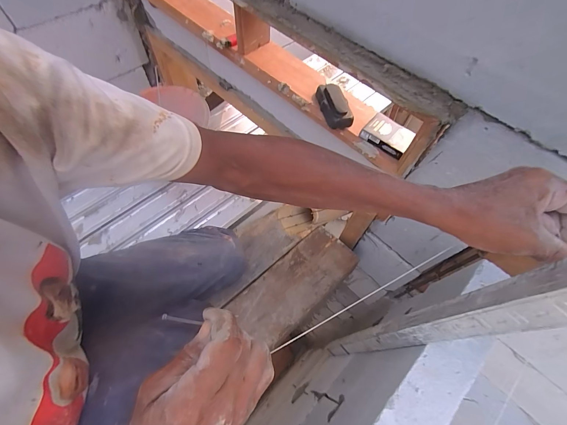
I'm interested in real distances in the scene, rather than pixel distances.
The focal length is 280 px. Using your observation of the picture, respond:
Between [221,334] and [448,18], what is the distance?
0.413 meters

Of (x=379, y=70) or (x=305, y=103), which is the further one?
(x=305, y=103)

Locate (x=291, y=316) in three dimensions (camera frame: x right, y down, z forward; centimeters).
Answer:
(2.0, 24.9, 68.2)

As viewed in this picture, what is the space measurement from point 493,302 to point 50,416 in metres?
0.414

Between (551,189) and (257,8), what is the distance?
51.7cm

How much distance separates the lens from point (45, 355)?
241 mm

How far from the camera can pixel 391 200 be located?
0.300 m

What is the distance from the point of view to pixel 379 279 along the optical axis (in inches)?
32.41

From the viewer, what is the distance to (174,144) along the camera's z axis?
27.2 cm

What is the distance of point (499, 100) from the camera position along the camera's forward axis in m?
0.341

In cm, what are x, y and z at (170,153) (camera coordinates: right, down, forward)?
(-10.8, -5.6, 27.2)

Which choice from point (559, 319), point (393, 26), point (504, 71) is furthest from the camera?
point (393, 26)

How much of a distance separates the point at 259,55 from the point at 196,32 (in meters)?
0.194

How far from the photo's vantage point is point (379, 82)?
0.426m

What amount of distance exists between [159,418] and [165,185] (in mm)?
747

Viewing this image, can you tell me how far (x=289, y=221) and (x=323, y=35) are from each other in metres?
0.330

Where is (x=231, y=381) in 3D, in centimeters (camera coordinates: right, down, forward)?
(-4.1, 13.4, 22.5)

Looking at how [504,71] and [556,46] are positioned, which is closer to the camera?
[556,46]

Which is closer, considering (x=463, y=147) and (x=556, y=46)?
(x=556, y=46)

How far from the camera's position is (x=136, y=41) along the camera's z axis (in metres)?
0.910

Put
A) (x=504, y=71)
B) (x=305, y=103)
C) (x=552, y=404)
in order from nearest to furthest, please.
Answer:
(x=504, y=71), (x=305, y=103), (x=552, y=404)

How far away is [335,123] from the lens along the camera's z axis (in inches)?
21.43

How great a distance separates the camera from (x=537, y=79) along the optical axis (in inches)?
12.12
